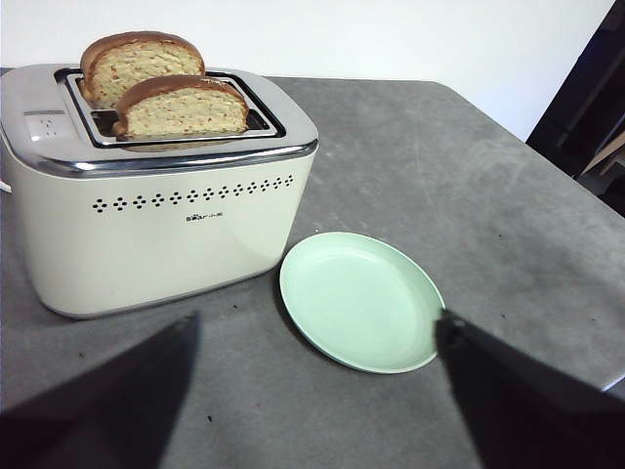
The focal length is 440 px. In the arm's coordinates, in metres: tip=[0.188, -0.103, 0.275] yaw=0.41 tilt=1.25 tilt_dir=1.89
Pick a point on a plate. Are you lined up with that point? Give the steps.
Plate: at (358, 298)
Where the gripper would land, going straight down: below the picture
Error right in the picture ≈ 0.120 m
Error up in the picture ≈ 0.268 m
Picture right, in the arm's axes = (cos(yaw), sin(yaw)) = (cos(0.41), sin(0.41)) = (0.917, 0.399)
Picture up, in the arm's axes = (-sin(yaw), cos(yaw)) = (-0.399, 0.917)
Move = error right · picture right + error up · picture up = 0.120 · (0.917, 0.399) + 0.268 · (-0.399, 0.917) = (0.003, 0.294) m
Target = tip + move = (0.188, -0.103) + (0.003, 0.294) = (0.191, 0.191) m
Length of the move = √(0.003² + 0.294²) = 0.294 m
Lined up (within 0.02 m)? 0.294 ≥ 0.02, so no
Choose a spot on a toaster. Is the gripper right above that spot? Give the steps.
Toaster: at (133, 224)
Where the gripper would land, going straight down: below the picture
Error right in the picture ≈ -0.111 m
Error up in the picture ≈ 0.190 m
Picture right, in the arm's axes = (cos(yaw), sin(yaw)) = (cos(0.41), sin(0.41)) = (0.917, 0.399)
Picture up, in the arm's axes = (-sin(yaw), cos(yaw)) = (-0.399, 0.917)
Move = error right · picture right + error up · picture up = -0.111 · (0.917, 0.399) + 0.190 · (-0.399, 0.917) = (-0.178, 0.130) m
Target = tip + move = (0.188, -0.103) + (-0.178, 0.130) = (0.010, 0.027) m
Length of the move = √((-0.178)² + 0.130²) = 0.220 m
Lined up (within 0.02 m)? 0.220 ≥ 0.02, so no
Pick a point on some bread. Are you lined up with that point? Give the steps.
Bread: at (118, 61)
Where the gripper would land, going straight down: below the picture
Error right in the picture ≈ -0.153 m
Error up in the picture ≈ 0.289 m
Picture right, in the arm's axes = (cos(yaw), sin(yaw)) = (cos(0.41), sin(0.41)) = (0.917, 0.399)
Picture up, in the arm's axes = (-sin(yaw), cos(yaw)) = (-0.399, 0.917)
Move = error right · picture right + error up · picture up = -0.153 · (0.917, 0.399) + 0.289 · (-0.399, 0.917) = (-0.256, 0.204) m
Target = tip + move = (0.188, -0.103) + (-0.256, 0.204) = (-0.068, 0.101) m
Length of the move = √((-0.256)² + 0.204²) = 0.327 m
Lined up (within 0.02 m)? 0.327 ≥ 0.02, so no
